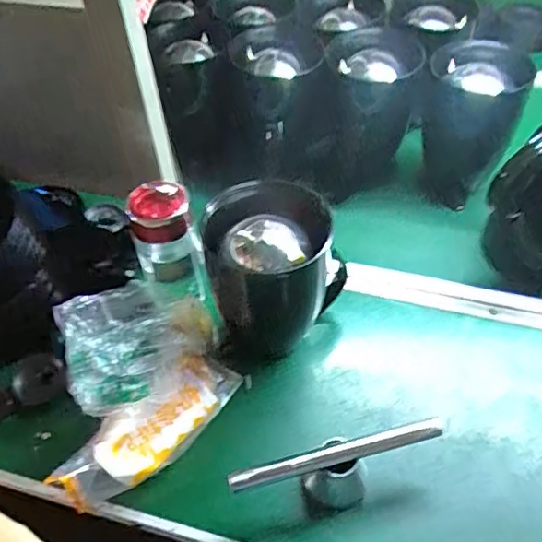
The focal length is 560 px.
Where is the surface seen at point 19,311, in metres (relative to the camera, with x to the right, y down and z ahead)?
(-0.280, 0.045, 0.628)

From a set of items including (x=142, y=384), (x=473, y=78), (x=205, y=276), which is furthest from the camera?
(x=473, y=78)

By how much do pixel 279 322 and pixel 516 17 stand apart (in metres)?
0.963

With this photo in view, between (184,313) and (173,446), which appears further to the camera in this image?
(184,313)

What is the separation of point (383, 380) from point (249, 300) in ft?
0.616

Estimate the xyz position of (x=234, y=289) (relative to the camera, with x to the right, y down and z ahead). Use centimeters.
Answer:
(-3.8, 2.0, 58.7)

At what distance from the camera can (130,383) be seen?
52.9cm

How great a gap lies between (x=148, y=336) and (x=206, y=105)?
1.667ft

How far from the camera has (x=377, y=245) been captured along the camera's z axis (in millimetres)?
820

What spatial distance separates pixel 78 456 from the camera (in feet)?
1.798

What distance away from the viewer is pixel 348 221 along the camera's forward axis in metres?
0.819

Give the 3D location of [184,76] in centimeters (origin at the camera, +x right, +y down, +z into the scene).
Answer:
(-13.8, -31.0, 90.0)

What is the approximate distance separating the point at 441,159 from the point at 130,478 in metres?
0.631

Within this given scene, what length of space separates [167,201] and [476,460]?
0.415m

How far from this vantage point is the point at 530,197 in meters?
0.667

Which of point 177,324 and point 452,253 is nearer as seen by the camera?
point 177,324

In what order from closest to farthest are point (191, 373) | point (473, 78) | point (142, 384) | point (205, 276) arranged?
point (142, 384) → point (191, 373) → point (205, 276) → point (473, 78)

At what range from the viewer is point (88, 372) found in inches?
20.79

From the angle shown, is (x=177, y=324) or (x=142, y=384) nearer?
(x=142, y=384)

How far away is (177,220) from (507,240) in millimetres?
420

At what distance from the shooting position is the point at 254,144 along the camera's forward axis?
950 millimetres

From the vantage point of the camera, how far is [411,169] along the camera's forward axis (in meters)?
0.898

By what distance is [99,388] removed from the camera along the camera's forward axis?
53.0 cm
